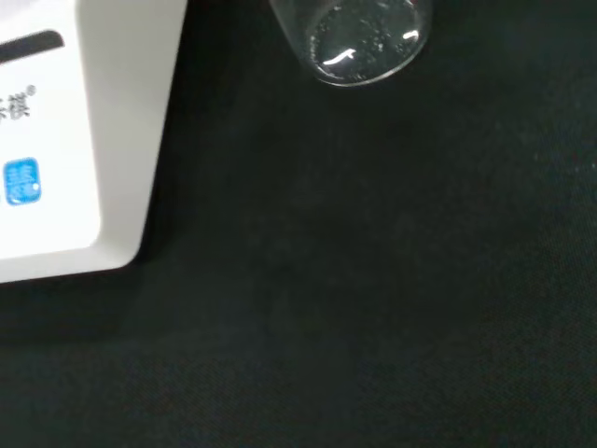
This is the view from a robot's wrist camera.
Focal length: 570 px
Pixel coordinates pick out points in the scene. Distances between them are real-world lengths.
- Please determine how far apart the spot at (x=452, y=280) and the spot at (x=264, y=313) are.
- roughly 5.5 cm
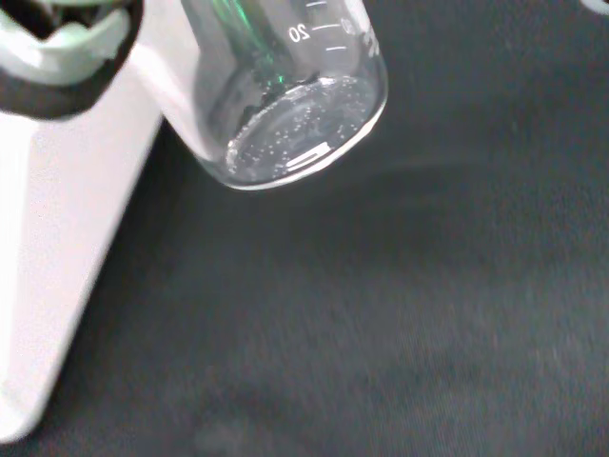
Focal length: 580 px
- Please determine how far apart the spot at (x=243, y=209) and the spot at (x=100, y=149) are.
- roughly 5.6 cm
